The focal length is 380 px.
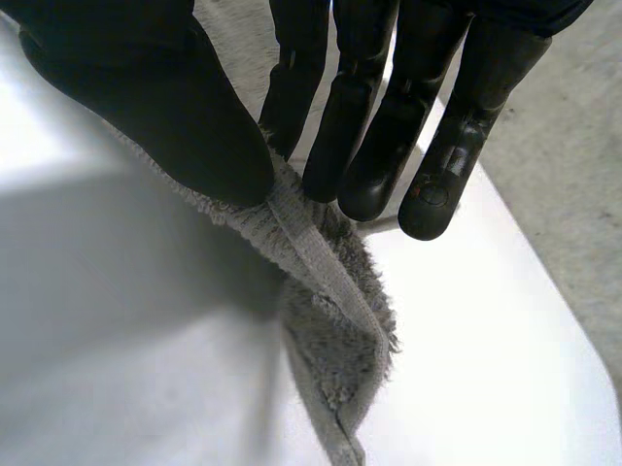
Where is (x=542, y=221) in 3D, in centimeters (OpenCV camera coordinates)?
(36.6, -1.2, 59.1)

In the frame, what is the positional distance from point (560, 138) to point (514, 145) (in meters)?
0.059

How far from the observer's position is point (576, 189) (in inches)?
21.83

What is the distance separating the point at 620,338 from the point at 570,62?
0.414 metres

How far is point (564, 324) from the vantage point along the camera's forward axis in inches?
20.89

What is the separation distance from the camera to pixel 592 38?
501 mm

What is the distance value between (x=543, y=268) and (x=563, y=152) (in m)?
0.174

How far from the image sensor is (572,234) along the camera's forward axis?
57.3 centimetres

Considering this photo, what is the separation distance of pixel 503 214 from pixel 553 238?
0.090 meters

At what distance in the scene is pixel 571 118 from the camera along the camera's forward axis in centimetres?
53.6

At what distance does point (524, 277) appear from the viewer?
51.7 cm

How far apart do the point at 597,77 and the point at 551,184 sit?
0.152m

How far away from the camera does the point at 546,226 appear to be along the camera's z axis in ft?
1.936

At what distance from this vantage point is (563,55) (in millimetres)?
522

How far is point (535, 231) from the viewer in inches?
23.64

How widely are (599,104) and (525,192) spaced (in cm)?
14.9

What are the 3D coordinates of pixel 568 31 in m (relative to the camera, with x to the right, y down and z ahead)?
(0.352, -0.268, 0.512)

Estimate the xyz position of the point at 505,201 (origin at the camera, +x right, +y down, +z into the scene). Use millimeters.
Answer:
(319, -46, 613)
